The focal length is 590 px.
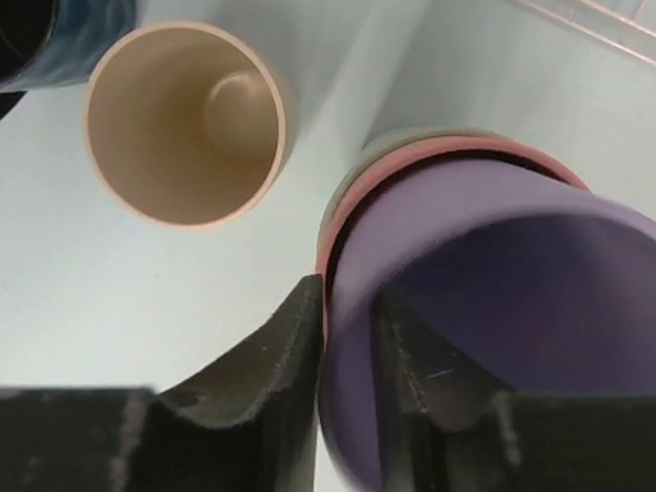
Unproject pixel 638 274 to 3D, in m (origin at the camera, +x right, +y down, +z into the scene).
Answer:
(0.089, 0.008, 0.166)

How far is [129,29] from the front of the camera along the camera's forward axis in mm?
306

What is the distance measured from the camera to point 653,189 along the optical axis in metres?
0.305

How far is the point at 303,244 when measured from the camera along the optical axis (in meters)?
0.335

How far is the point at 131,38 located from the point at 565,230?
0.165 meters

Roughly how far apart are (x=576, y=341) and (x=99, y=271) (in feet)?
0.901

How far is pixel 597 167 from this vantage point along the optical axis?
306mm

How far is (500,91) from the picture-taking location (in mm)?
301

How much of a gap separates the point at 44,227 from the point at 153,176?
133 mm

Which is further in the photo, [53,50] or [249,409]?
[53,50]

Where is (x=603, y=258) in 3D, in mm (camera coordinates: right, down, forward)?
(83, 4, 174)

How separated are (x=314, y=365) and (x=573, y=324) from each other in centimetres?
10.2

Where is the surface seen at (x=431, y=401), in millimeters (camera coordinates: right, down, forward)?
(13, 19, 73)

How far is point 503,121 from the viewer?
30.5cm

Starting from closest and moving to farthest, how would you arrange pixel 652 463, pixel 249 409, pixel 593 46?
pixel 652 463 < pixel 249 409 < pixel 593 46

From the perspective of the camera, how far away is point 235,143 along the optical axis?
0.322 m

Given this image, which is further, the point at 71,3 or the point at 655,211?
the point at 655,211

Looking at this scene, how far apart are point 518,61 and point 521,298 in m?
0.152

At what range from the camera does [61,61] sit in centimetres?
25.7

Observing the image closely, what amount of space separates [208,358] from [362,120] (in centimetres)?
16.8

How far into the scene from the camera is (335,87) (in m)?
0.310

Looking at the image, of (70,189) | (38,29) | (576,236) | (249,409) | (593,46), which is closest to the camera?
(249,409)
